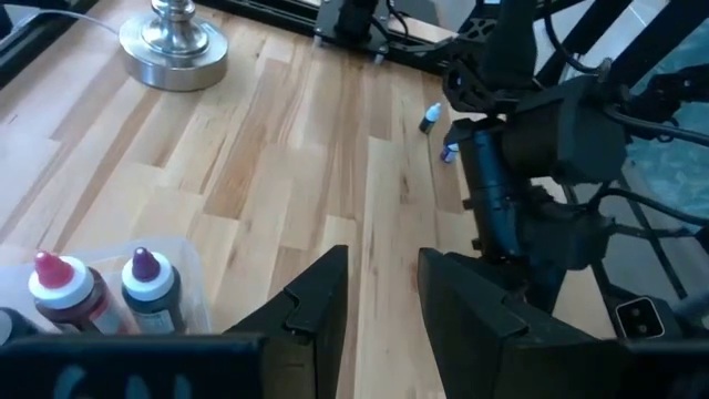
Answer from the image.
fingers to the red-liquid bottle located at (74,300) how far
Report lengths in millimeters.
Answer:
About 207 mm
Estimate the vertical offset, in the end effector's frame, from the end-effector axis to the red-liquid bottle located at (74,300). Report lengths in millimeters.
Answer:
Down 70 mm
